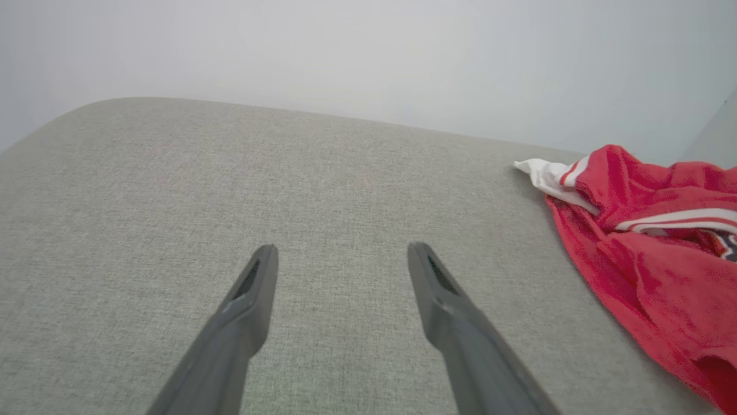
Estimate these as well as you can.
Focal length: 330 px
What's the camera-distance offset of the garment at <665, 273> beyond the surface at <277, 371>? In centimetres, please. No need to be exact. Format: JSON
Answer: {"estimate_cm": 6}
From the camera, how far is the surface at <191, 82>? In centimetres, please. No need to be exact. Format: JSON
Answer: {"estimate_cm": 51}
How far is the surface at <505, 4> from where the picture was taken? In centimetres, please. No need to be exact. Format: JSON
Answer: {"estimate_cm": 47}
Does the surface at <413, 0> appear closer to the camera than the surface at <216, 180> in this picture? Format: JSON
Answer: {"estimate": false}
